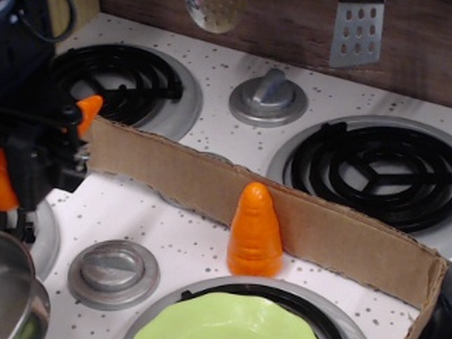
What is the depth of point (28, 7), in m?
0.364
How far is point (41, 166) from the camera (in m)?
0.391
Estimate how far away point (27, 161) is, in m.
0.385
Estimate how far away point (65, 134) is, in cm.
38.4
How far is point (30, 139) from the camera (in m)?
0.378
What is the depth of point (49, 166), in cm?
41.5
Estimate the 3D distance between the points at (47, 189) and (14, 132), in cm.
4.3
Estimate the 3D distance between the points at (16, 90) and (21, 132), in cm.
1.8
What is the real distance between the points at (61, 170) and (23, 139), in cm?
4.4
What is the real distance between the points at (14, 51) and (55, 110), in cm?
3.1
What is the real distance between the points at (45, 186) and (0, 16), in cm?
9.9
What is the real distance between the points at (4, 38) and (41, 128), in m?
0.042
